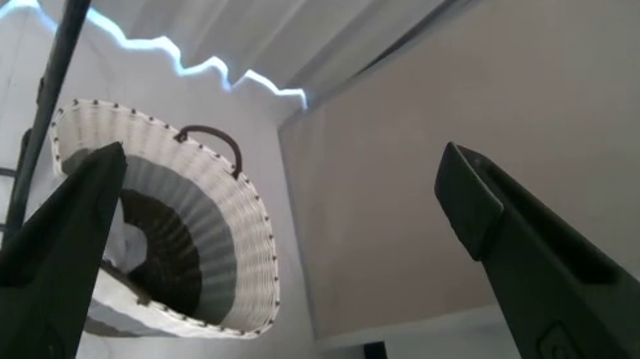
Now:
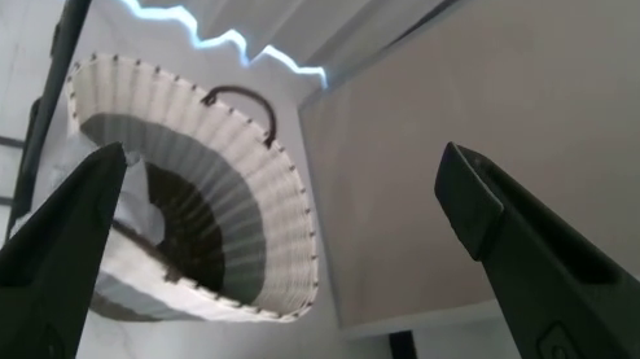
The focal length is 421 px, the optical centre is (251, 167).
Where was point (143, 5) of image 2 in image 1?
[128, 37]
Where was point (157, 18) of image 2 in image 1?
[142, 48]
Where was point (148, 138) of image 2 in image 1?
[128, 168]
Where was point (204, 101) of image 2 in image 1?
[176, 138]
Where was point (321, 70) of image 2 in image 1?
[302, 92]
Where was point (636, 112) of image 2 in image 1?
[571, 141]
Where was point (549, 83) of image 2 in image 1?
[499, 112]
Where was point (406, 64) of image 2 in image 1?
[375, 89]
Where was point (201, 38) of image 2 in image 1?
[184, 65]
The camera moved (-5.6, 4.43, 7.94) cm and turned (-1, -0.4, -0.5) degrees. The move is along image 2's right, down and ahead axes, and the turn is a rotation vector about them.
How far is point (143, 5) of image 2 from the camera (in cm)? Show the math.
Match in image 1: (128, 37)
Lens distortion: small
Without the rotation = (128, 37) rotated by (1, 0.4, 0.5) degrees = (132, 28)
Shift in y = 28 − 5 = 23 px
Pixels from centre = 28 − 167 = -139 px
Depth = (focal length × move down − pixels from centre × move ahead) ÷ shift = (421 × 4.43 − (-139) × 7.94) ÷ 23 = (1865.03 − (-1103.66)) ÷ 23 = 2968.69 ÷ 23 = 129.1 cm
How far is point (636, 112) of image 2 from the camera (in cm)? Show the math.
Match in image 1: (571, 141)
Lens distortion: too large to triangulate
Depth by eye ≈ 80.3 cm
